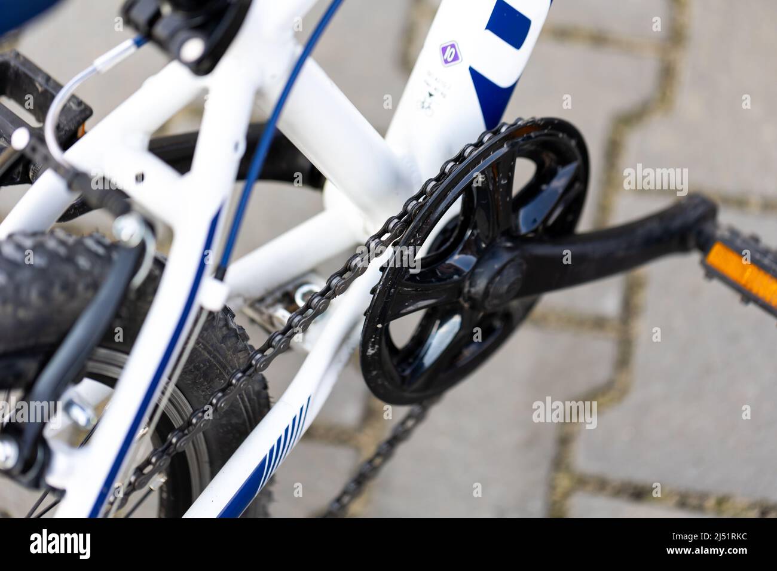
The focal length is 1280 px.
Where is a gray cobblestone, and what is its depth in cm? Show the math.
Position in the image: (491, 433)
Endpoints: (375, 515), (605, 340)
Apparent span = sqrt((605 - 375)^2 + (515 - 340)^2) = 289 px
Real span ≈ 18.0 cm
Distance = focal length * real span / apparent span = 1280 * 18.0 / 289 = 79.7 cm
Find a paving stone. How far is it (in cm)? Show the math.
Position in the image: (593, 119)
Endpoints: (580, 45), (591, 310)
Apparent span = sqrt((591 - 580)^2 + (310 - 45)^2) = 265 px
Real span ≈ 19.4 cm
Distance = focal length * real span / apparent span = 1280 * 19.4 / 265 = 93.7 cm
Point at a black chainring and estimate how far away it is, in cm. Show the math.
Position in the image: (460, 254)
Endpoints: (378, 396), (562, 121)
Apparent span = sqrt((562 - 378)^2 + (396 - 121)^2) = 331 px
Real span ≈ 15.8 cm
Distance = focal length * real span / apparent span = 1280 * 15.8 / 331 = 61.1 cm
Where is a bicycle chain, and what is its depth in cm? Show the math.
Position in the image: (297, 326)
Endpoints: (121, 506), (515, 121)
Apparent span = sqrt((515 - 121)^2 + (506 - 121)^2) = 551 px
Real span ≈ 24.2 cm
Distance = focal length * real span / apparent span = 1280 * 24.2 / 551 = 56.2 cm
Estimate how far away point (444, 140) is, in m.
0.602
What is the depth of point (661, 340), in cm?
83.9
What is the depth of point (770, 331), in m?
0.849
